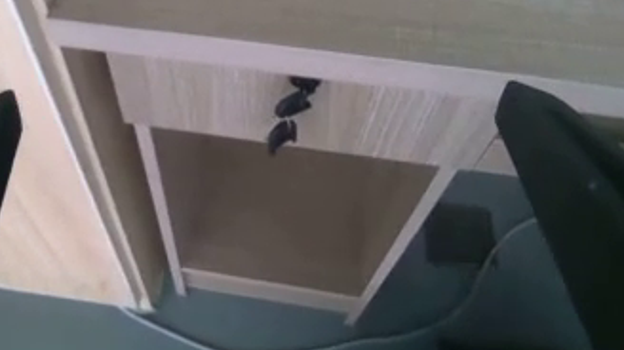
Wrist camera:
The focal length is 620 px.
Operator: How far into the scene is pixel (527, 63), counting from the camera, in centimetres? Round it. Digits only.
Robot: 38
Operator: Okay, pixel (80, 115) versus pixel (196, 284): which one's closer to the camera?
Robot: pixel (80, 115)
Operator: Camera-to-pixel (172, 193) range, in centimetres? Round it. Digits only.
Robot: 67
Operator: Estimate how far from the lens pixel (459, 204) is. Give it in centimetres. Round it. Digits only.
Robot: 108
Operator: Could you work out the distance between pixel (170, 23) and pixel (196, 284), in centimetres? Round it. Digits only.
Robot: 62
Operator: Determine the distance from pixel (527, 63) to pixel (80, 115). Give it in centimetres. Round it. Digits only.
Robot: 31
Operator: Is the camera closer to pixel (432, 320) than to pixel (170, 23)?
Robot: nope
